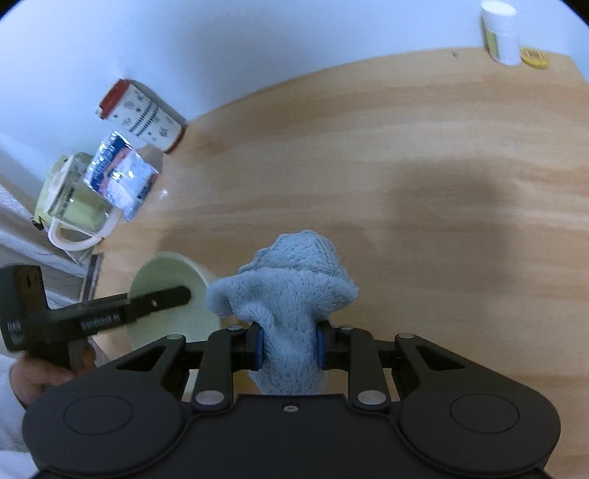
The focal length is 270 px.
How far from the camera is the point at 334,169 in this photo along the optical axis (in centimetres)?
27.3

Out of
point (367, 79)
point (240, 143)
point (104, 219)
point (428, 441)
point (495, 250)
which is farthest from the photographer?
point (104, 219)

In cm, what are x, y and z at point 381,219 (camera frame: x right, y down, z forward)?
(8.1, -2.9, 23.0)

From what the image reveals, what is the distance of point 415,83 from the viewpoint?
254mm

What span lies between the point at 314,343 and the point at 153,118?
1.721 feet

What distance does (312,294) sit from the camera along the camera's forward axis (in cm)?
11.4

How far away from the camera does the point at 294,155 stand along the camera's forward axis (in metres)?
0.311

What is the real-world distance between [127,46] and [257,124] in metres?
0.315

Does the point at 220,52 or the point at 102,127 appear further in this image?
the point at 102,127

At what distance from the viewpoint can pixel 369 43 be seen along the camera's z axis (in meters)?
0.284

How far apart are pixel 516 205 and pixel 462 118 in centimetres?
10.7

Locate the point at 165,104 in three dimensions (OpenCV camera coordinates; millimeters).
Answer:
(-263, -316, 483)

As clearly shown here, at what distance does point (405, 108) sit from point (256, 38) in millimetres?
251

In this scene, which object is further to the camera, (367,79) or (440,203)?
(367,79)

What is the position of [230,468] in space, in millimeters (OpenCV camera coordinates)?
(-10, 36, 35)

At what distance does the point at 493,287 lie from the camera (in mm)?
163

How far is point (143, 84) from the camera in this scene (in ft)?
1.408

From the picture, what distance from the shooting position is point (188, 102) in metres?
0.478

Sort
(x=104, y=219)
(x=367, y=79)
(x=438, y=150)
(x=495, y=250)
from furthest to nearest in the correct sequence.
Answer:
1. (x=104, y=219)
2. (x=367, y=79)
3. (x=438, y=150)
4. (x=495, y=250)

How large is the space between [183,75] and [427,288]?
0.518m

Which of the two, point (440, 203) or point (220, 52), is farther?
point (220, 52)

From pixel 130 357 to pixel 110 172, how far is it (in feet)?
1.765

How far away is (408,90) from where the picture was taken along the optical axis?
0.840 ft
